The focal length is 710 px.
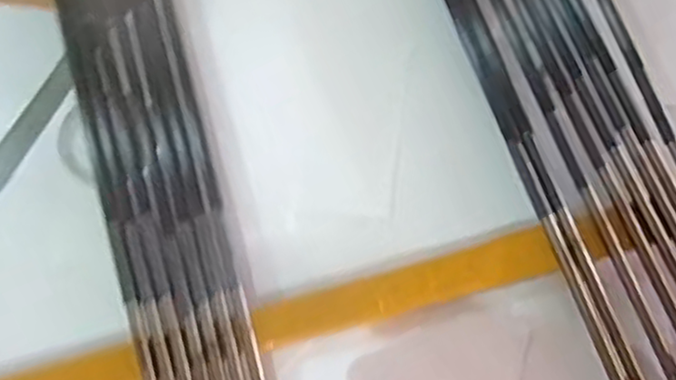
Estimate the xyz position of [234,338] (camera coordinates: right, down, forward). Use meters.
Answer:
(-0.080, 0.118, 0.549)

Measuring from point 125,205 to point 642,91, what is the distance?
447 mm

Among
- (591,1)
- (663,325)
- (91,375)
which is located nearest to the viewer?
(663,325)

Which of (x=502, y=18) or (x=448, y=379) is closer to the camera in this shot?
(x=448, y=379)

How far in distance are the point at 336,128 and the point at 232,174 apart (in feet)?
0.330

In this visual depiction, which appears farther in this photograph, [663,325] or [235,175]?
[235,175]

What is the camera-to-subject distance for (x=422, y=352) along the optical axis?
54.7 centimetres

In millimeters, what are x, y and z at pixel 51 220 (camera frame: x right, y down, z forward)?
(-246, 29, 624)

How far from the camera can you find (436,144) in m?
0.615

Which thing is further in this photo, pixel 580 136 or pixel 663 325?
pixel 580 136

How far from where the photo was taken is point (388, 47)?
657mm

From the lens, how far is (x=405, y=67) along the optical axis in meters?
0.647

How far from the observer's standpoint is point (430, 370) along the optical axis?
1.782 feet

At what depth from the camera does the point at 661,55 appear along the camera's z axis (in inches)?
24.75

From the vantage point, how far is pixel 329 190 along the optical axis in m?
0.616

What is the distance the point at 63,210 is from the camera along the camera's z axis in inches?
24.73

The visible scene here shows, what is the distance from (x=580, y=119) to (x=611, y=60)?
65 millimetres

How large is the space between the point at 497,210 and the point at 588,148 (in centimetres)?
9.3

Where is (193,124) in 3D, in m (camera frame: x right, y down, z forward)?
(-0.125, -0.055, 0.635)

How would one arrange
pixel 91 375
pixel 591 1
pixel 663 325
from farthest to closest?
pixel 591 1 > pixel 91 375 > pixel 663 325

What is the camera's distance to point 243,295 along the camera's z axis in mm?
566

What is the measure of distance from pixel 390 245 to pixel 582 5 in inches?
10.98

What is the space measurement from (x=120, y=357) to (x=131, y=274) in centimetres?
7.5
